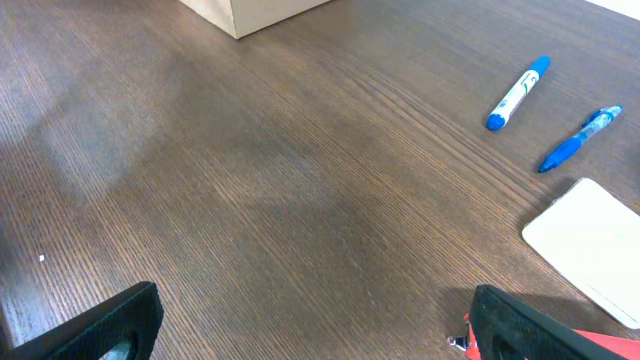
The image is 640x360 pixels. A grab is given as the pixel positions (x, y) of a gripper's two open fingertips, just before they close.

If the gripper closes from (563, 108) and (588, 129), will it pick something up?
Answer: No

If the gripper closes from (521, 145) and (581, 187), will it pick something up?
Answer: No

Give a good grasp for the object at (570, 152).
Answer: [[563, 129], [597, 149]]

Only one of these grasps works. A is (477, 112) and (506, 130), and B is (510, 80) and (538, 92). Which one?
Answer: B

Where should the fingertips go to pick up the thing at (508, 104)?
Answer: [[501, 86], [535, 102]]

